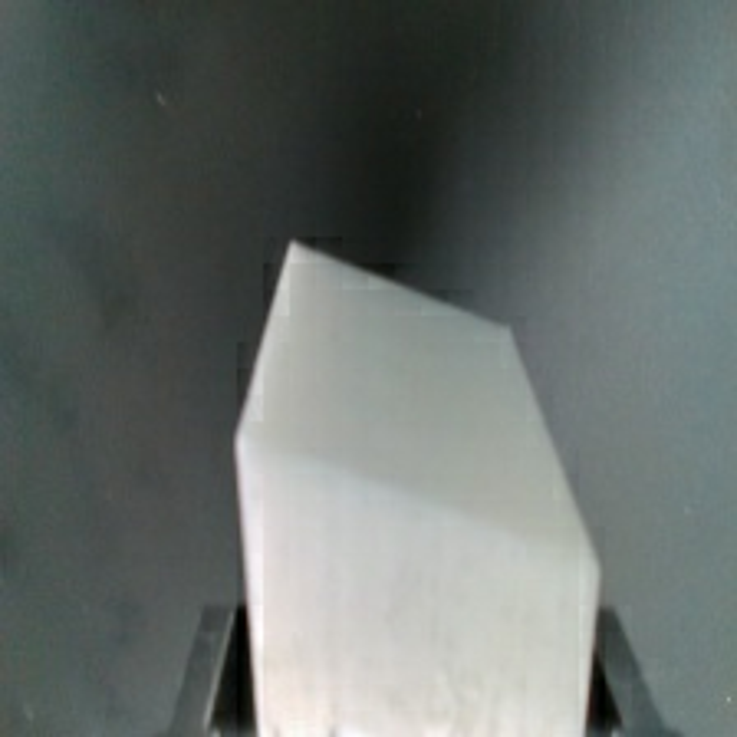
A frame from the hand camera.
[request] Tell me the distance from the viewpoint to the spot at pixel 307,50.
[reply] Measured from the camera, the spot at pixel 307,50 is 116 mm away.
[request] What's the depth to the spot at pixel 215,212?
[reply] From the lens, the spot at pixel 215,212 is about 124 mm away.
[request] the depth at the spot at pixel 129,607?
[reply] The z-distance from the camera to the spot at pixel 129,607 is 151 mm.
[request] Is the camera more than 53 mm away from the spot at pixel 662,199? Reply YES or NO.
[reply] YES.
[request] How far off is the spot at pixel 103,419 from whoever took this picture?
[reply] In camera coordinates, the spot at pixel 103,419 has a depth of 137 mm.
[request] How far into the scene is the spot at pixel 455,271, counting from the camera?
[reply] The distance between the camera and the spot at pixel 455,271 comes out to 126 mm.
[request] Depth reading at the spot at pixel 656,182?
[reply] The camera sees the spot at pixel 656,182 at a depth of 120 mm.
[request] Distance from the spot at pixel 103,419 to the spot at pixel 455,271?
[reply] The 3D distance between the spot at pixel 455,271 and the spot at pixel 103,419 comes to 94 mm.
